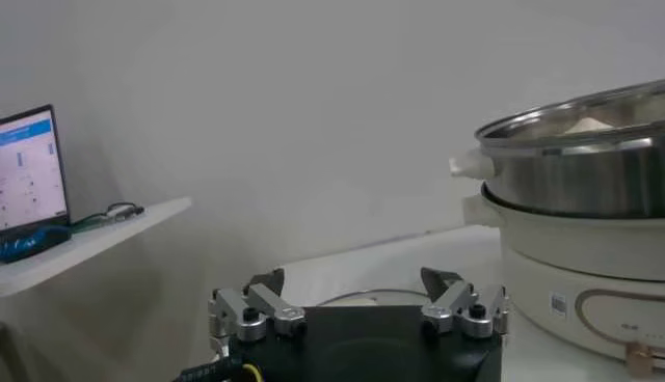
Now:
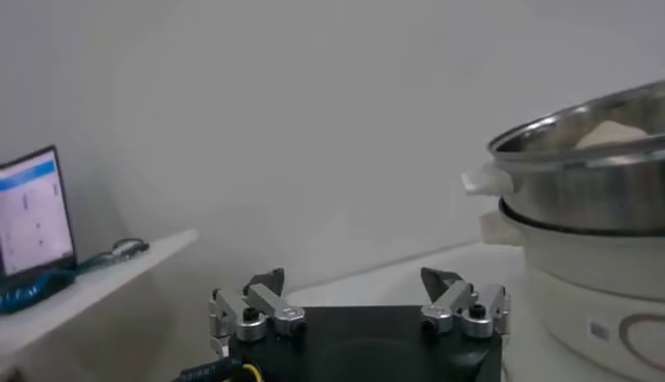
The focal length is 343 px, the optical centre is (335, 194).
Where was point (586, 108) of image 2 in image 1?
[570, 105]
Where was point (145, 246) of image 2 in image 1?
[140, 210]
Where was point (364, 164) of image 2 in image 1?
[358, 144]
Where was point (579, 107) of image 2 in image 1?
[563, 104]
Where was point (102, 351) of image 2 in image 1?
[91, 311]
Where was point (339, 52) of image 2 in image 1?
[341, 31]
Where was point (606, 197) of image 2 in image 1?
[575, 183]
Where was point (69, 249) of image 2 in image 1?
[62, 208]
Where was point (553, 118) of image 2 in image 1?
[539, 113]
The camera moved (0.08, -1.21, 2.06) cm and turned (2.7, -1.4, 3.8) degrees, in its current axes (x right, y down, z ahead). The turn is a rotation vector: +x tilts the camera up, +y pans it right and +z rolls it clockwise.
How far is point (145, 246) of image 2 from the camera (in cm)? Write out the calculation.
Match in image 1: (140, 210)
Lens distortion: small
With the camera's turn undone = (140, 210) rotated by (-2.7, 1.4, -3.8) degrees = (152, 238)
Shift in y = 238 - 246 = -8 px, too small to triangulate
Depth ≈ 57.9 cm
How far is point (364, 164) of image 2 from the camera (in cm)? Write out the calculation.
Match in image 1: (358, 144)
Lens distortion: small
With the camera's turn undone = (358, 144) rotated by (-2.7, 1.4, -3.8) degrees = (363, 159)
Shift in y = 159 - 164 = -5 px, too small to triangulate
Depth ≈ 68.3 cm
